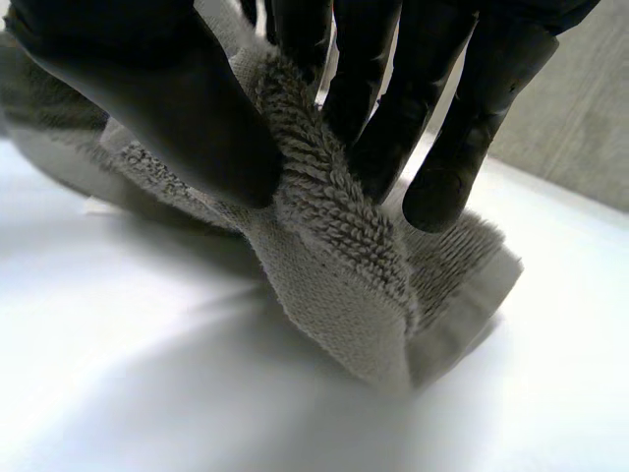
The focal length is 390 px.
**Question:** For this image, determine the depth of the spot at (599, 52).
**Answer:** ~23.2 inches

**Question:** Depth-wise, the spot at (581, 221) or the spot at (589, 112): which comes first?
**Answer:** the spot at (581, 221)

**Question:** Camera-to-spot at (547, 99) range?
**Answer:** ~25.4 inches

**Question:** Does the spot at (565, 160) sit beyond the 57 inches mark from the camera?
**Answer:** no

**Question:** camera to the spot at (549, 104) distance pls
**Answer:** ~25.4 inches

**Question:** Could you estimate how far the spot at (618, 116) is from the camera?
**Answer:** ~22.9 inches

